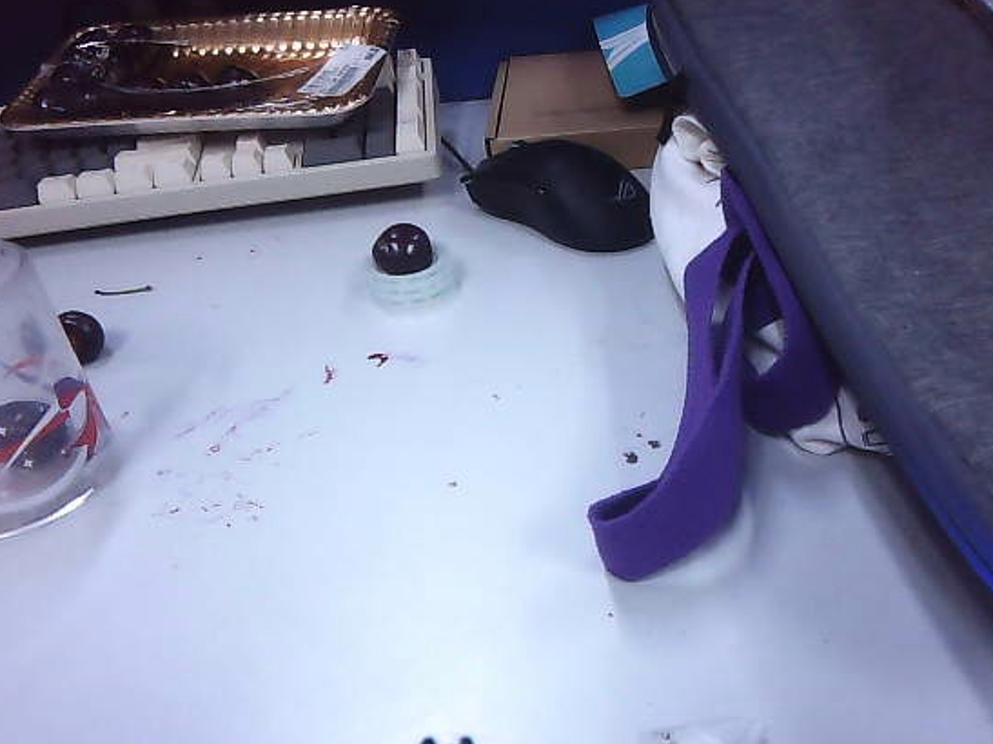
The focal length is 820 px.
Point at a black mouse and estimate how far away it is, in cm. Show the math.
Pixel: (558, 189)
Endpoints: (546, 237), (548, 139)
Apparent size = √((548 - 546)² + (237 - 139)²) = 98 px
True size ≈ 5.8 cm
Distance = focal length · true size / apparent size = 820 · 5.8 / 98 = 48.5 cm
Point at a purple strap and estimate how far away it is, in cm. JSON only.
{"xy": [712, 447], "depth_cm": 26.4}
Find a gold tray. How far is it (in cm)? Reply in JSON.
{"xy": [206, 53], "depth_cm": 57.7}
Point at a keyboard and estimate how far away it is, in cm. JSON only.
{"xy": [206, 164], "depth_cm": 51.6}
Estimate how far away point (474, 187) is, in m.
0.49
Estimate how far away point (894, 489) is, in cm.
29.3
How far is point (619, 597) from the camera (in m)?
0.27
